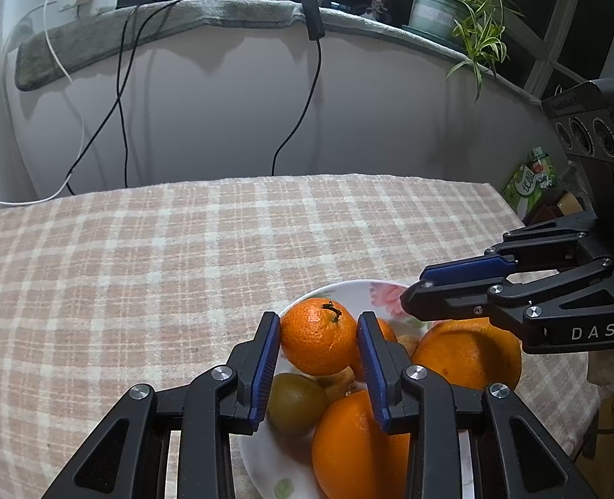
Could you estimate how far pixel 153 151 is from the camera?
37.8 cm

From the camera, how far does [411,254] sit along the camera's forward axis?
0.267 meters

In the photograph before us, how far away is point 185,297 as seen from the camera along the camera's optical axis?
0.196 meters

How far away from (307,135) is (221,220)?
26.2 cm

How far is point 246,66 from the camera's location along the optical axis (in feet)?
1.062

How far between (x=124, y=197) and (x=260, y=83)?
245 millimetres

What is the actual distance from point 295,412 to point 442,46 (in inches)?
21.14

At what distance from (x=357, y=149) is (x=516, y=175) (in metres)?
0.563

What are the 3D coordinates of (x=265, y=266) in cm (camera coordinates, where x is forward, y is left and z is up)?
(22.8, 3.4, -1.4)

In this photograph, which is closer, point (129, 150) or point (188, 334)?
point (188, 334)

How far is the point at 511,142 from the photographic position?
56.3 centimetres

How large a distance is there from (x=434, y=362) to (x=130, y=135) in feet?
1.523

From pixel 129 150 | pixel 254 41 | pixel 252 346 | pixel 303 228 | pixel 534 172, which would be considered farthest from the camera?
pixel 534 172

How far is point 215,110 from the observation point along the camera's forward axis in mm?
363

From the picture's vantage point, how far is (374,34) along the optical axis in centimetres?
31.6

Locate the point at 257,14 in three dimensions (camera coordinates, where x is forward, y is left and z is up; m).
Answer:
(0.261, 0.068, 0.300)

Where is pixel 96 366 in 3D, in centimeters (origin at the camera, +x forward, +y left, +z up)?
(14.2, 14.8, -8.2)

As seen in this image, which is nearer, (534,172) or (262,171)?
(262,171)

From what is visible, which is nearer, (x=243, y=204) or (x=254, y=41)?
(x=243, y=204)

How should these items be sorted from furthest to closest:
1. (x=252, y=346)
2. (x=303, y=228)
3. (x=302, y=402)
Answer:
(x=303, y=228), (x=302, y=402), (x=252, y=346)

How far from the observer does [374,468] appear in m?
0.088

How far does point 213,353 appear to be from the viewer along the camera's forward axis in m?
0.173

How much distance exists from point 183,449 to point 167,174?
45.5 centimetres
